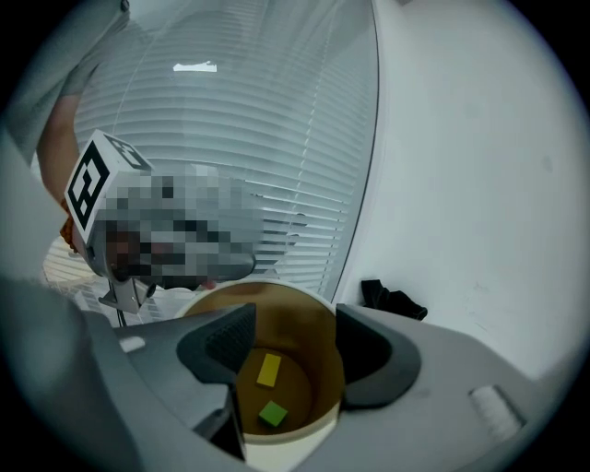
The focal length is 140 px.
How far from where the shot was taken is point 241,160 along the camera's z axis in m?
0.224

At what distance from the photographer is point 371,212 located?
32.0cm

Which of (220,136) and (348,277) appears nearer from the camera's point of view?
(220,136)

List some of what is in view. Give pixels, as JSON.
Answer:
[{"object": "container", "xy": [319, 333]}]

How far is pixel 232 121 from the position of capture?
0.193 m

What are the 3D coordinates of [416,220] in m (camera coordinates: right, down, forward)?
(0.442, -0.046, 0.417)

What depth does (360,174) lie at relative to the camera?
313 mm

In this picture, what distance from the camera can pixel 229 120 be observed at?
0.624 feet

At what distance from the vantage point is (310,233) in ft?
1.076

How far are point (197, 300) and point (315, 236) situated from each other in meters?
0.270

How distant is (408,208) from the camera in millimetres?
403

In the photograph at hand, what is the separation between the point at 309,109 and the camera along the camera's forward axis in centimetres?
23.2

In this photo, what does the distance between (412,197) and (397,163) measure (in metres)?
0.149

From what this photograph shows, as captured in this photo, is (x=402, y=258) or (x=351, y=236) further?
(x=402, y=258)

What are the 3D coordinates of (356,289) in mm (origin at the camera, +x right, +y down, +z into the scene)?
(186, 171, 392)

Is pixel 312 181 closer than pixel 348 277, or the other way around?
pixel 312 181

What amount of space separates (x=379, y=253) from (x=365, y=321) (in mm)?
388

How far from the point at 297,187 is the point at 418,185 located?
476mm
